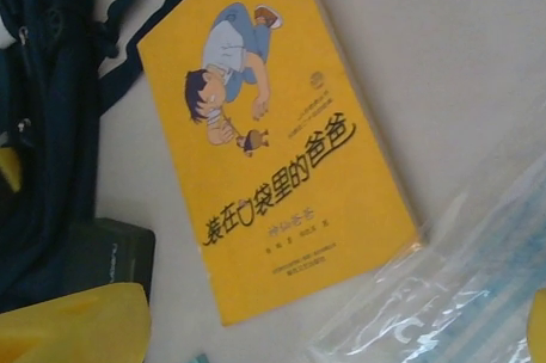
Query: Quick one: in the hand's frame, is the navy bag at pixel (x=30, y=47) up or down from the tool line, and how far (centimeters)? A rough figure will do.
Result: 3 cm down
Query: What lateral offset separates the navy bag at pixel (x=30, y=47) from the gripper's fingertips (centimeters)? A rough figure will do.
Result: 25 cm left
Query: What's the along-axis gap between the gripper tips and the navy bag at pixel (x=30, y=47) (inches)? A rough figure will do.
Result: 12 in
